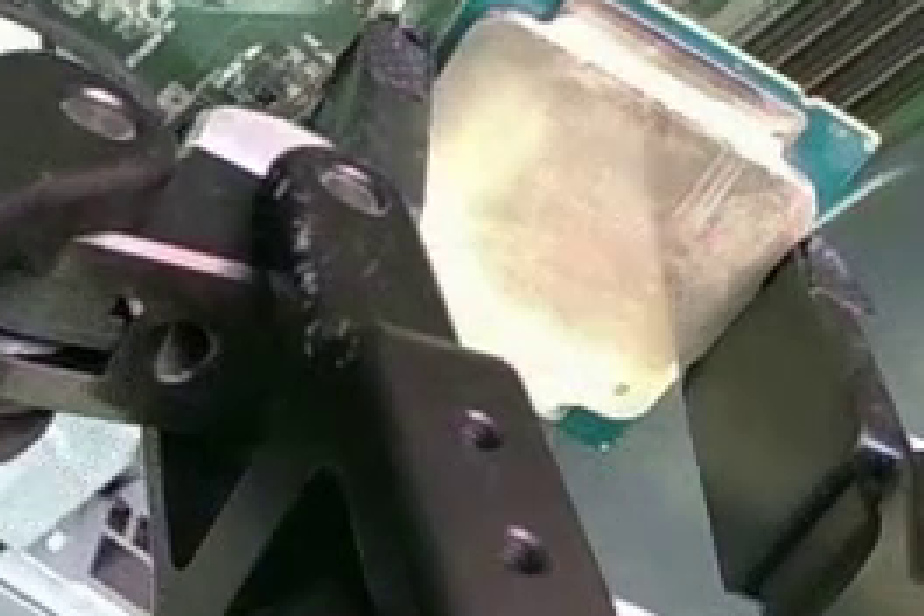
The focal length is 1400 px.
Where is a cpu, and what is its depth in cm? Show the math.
Position in the image: (610, 208)
Endpoints: (431, 100), (748, 299)
Apparent size = √((748 − 431)² + (299 − 100)²) = 374 px
True size ≈ 4.1 cm
Depth = focal length × true size ÷ apparent size = 1400 × 4.1 ÷ 374 = 15.3 cm
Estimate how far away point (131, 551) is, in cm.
34.6
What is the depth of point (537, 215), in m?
0.146
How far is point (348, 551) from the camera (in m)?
0.086
